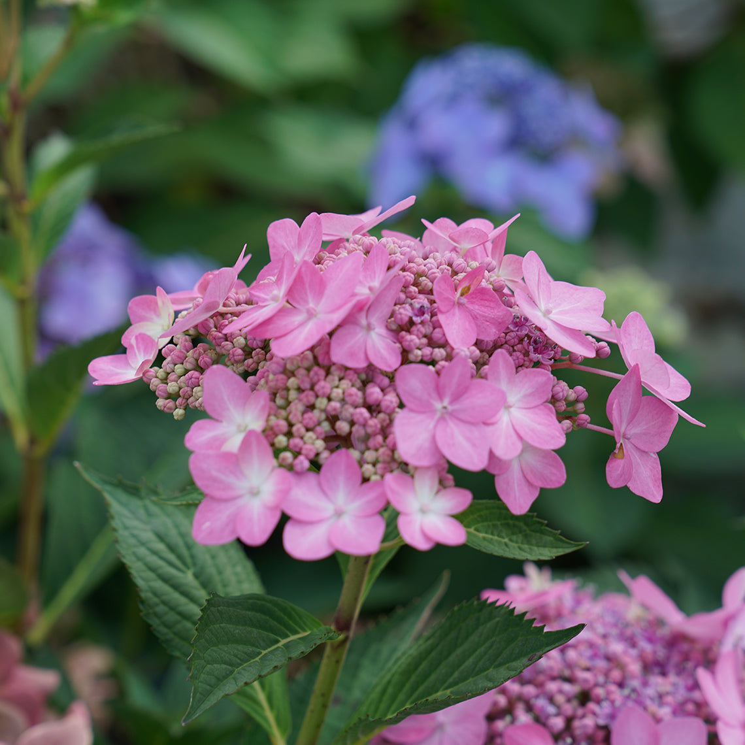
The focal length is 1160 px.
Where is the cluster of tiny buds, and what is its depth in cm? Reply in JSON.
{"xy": [344, 392], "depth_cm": 24.8}
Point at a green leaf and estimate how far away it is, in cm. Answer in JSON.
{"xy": [184, 578], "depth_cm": 29.8}
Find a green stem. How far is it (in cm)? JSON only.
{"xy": [70, 587], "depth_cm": 44.0}
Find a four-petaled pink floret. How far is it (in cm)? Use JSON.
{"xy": [334, 512], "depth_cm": 24.0}
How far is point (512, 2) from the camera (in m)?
0.897
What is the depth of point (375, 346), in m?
0.247
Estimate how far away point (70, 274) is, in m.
0.627
